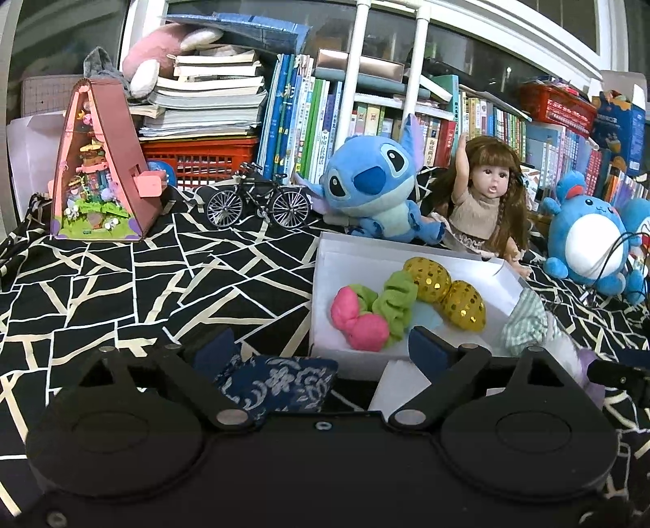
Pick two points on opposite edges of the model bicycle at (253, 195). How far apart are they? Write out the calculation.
True size ≈ 15.1 cm
Endpoints: (213, 195), (306, 195)
Apparent size = 306 - 213 = 93 px
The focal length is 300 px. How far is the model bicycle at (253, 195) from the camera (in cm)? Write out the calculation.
Depth = focal length * true size / apparent size = 300 * 15.1 / 93 = 48.7 cm
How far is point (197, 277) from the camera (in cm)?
32.3
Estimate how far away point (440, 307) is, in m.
0.302
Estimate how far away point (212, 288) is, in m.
0.310
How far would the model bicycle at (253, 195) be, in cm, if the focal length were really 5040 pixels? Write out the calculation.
Depth = focal length * true size / apparent size = 5040 * 15.1 / 93 = 818.3 cm
